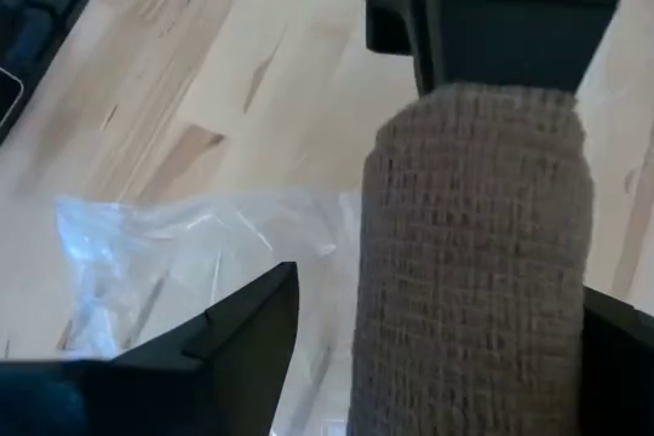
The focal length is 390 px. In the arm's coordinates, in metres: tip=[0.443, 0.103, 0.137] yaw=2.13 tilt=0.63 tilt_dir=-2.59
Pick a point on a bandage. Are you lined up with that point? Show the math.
Bandage: pixel (474, 267)
Going straight down, the gripper lands at: (406, 282)
Error right in the picture ≈ 0.005 m
Error up in the picture ≈ -0.003 m
Picture right, in the arm's axes = (cos(yaw), sin(yaw)) = (cos(2.13), sin(2.13)) = (-0.531, 0.848)
Picture up, in the arm's axes = (-sin(yaw), cos(yaw)) = (-0.848, -0.531)
Move = error right × picture right + error up × picture up = 0.005 × (-0.531, 0.848) + (-0.003) × (-0.848, -0.531) = (0.000, 0.006) m
New position = tip + move = (0.443, 0.103) + (0.000, 0.006) = (0.443, 0.109) m
Length of the move = √(0.000² + 0.006²) = 0.006 m
Lined up (within 0.02 m)? 0.006 < 0.02, so yes
